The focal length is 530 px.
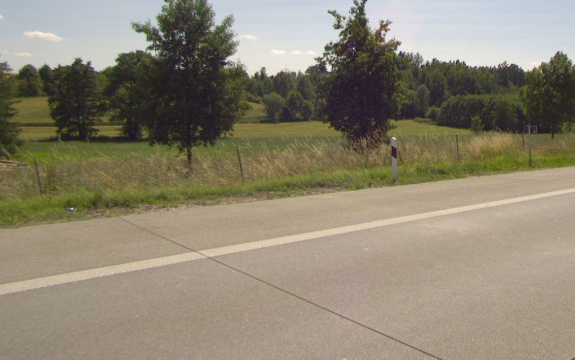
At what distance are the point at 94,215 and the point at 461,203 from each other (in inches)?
244

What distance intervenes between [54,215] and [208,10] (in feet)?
52.3

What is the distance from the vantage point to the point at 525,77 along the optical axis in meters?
42.1

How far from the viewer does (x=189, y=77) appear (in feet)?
78.7

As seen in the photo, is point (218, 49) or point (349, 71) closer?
point (218, 49)

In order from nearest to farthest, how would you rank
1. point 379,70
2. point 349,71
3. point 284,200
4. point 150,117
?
point 284,200 → point 150,117 → point 379,70 → point 349,71

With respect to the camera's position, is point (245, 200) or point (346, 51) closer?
point (245, 200)

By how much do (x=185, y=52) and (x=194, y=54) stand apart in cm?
70

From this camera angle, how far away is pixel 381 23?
27.8 metres

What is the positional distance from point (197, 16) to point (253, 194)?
1425 centimetres

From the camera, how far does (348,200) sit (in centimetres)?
971

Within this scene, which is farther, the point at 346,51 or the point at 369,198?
the point at 346,51

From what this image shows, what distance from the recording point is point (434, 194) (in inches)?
413

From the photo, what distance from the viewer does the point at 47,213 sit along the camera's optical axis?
864 cm

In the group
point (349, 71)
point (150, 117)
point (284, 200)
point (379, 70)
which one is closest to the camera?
point (284, 200)

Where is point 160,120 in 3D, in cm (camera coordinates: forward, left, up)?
(2265, 533, 243)

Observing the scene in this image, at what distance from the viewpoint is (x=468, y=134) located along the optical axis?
21.4 m

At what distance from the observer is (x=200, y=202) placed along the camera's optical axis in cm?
1004

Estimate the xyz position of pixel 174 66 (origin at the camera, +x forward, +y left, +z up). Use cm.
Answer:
(2312, 494, 480)

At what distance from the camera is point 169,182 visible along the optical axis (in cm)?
1380

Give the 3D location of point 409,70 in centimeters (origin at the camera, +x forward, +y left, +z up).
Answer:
(2714, -652, 553)

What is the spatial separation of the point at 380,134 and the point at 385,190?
17.6 metres

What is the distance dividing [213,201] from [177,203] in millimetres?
829
